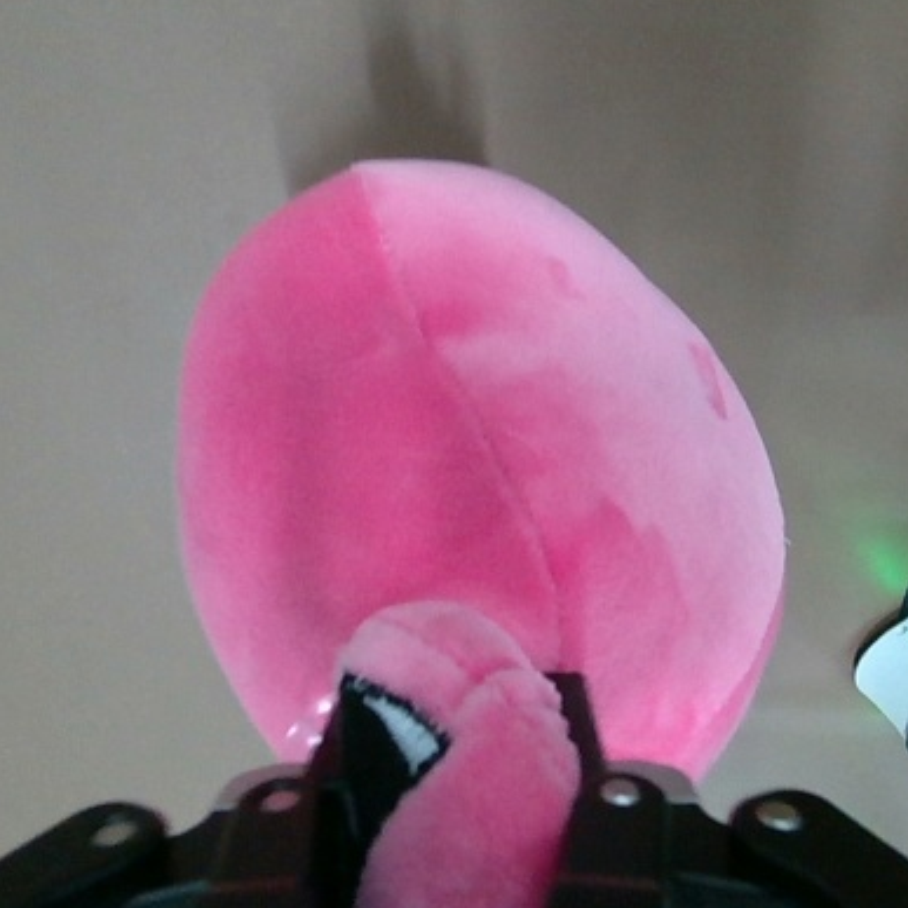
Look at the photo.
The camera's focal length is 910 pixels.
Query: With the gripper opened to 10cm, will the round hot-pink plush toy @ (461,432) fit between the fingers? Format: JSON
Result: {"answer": false}
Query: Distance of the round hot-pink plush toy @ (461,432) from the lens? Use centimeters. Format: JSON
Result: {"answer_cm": 16.5}
